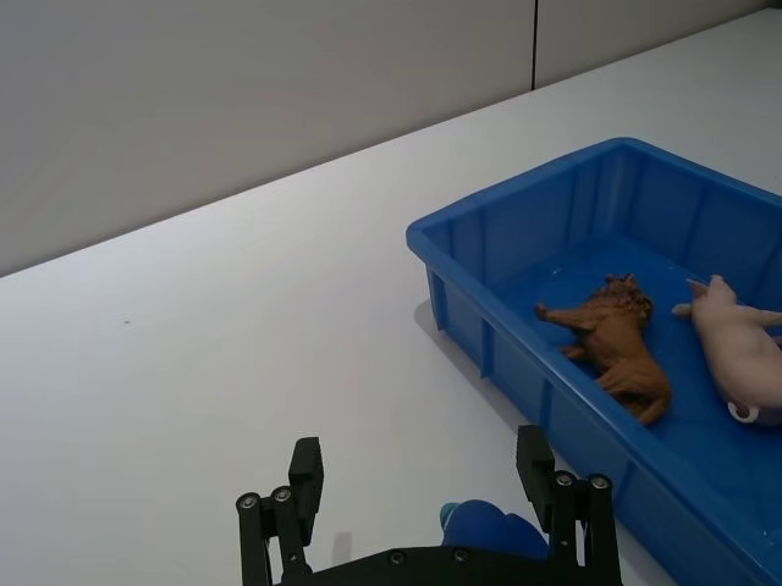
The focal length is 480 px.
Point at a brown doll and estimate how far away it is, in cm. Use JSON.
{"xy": [623, 348], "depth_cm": 24.2}
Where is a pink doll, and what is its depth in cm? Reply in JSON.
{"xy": [739, 354], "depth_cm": 22.9}
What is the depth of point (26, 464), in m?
0.27
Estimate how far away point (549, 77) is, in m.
0.60
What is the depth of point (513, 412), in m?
0.26
